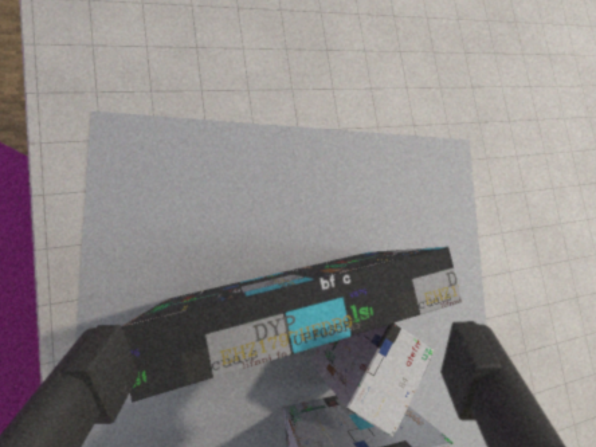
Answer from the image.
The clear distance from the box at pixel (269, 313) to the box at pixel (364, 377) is 0.6 centimetres.
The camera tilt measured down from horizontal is 77 deg.
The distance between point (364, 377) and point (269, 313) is 7.1 centimetres.
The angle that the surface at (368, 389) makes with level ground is 1 deg.
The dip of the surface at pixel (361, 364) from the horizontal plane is 89 deg.
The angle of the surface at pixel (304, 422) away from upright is 0 deg.
